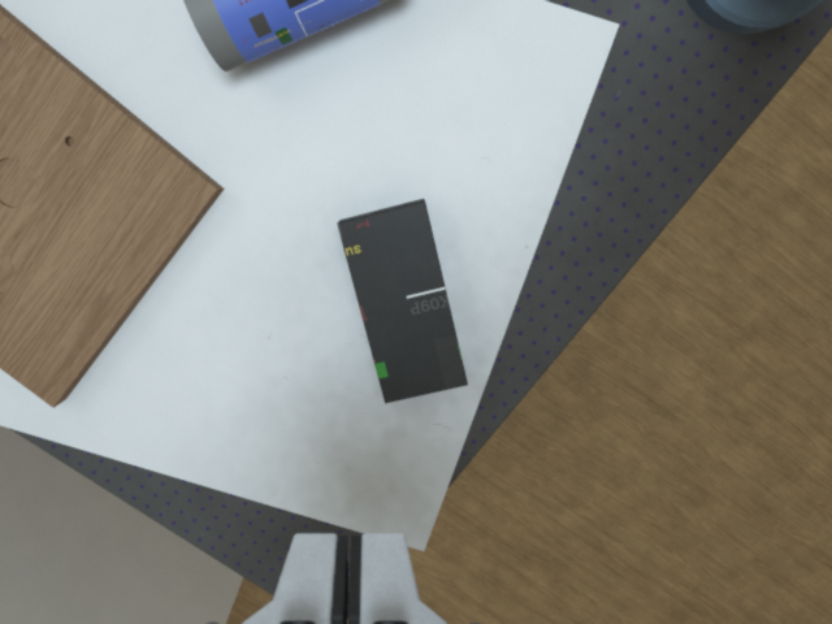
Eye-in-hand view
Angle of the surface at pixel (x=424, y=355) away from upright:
90°
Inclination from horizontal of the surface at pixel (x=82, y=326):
0°
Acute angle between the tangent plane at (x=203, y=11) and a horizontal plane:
8°
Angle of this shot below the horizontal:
77°
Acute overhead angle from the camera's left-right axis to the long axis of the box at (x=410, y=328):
77°
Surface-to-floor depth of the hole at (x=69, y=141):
0.2in
